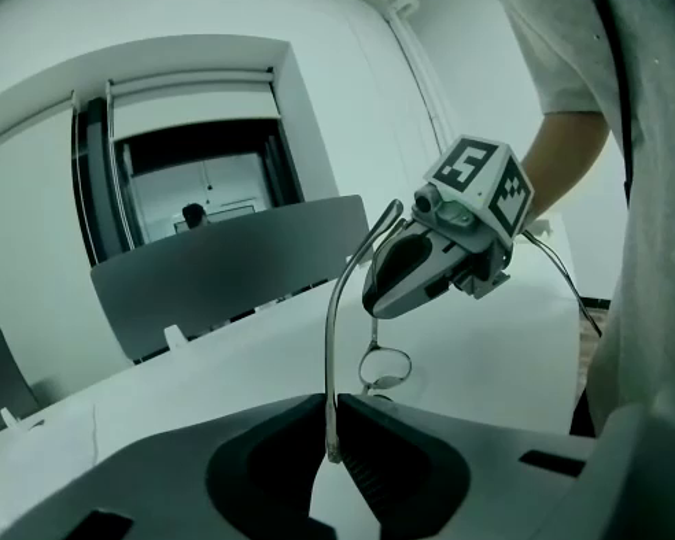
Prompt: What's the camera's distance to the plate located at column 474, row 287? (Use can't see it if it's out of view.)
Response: can't see it

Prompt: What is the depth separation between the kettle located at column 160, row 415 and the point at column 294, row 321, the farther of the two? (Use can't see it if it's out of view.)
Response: can't see it

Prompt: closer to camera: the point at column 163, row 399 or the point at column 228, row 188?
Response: the point at column 163, row 399

